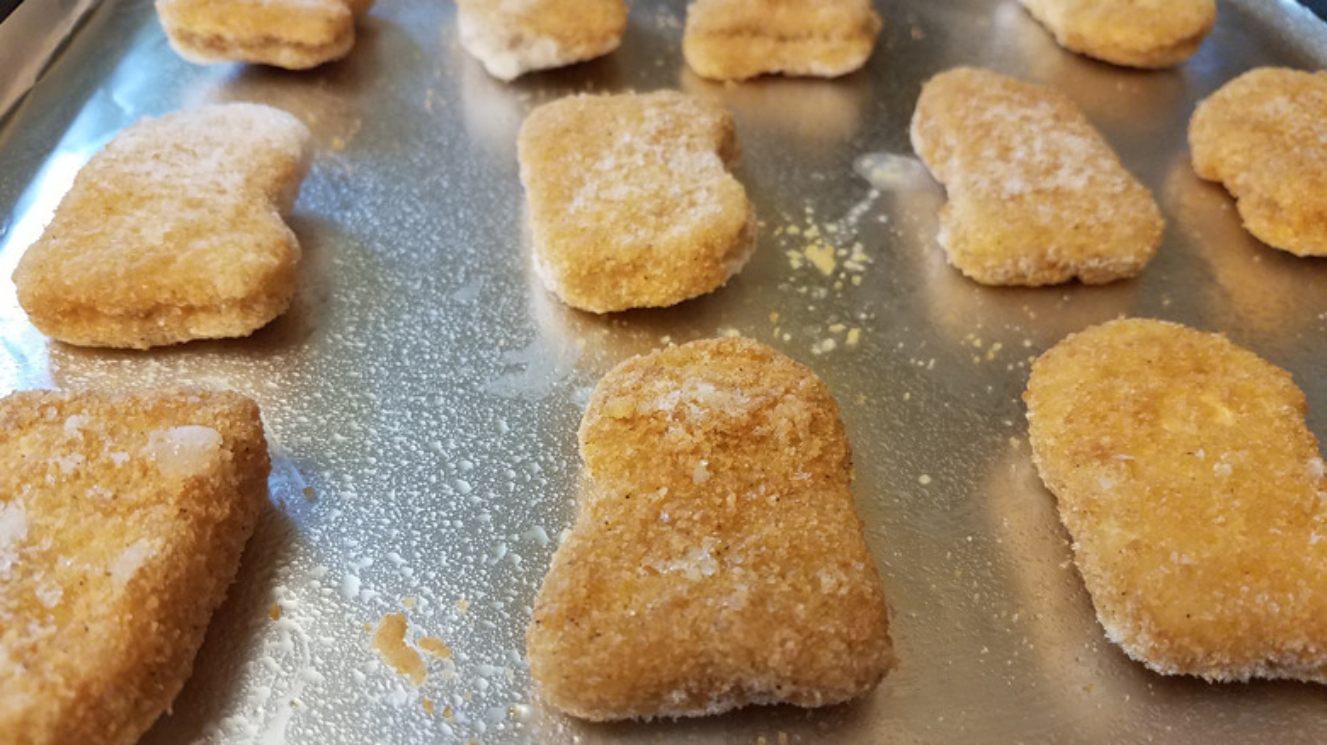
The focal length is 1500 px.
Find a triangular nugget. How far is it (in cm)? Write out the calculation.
Pixel: (174, 233)
Opposite edges: (34, 322), (307, 142)
Span in pixels = sqrt((307 - 34)^2 + (322 - 142)^2) = 327 px
Physical span: about 4.7 cm
Distance from the camera = focal length * physical span / span in pixels = 1500 * 4.7 / 327 = 21.6 cm
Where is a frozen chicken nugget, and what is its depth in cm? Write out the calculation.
Pixel: (710, 546)
Opposite edges: (683, 713), (747, 342)
Span in pixels = sqrt((747 - 683)^2 + (713 - 342)^2) = 376 px
Physical span: about 4.6 cm
Distance from the camera = focal length * physical span / span in pixels = 1500 * 4.6 / 376 = 18.4 cm
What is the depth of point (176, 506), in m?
0.187
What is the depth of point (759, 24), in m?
0.271
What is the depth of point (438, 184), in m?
0.253
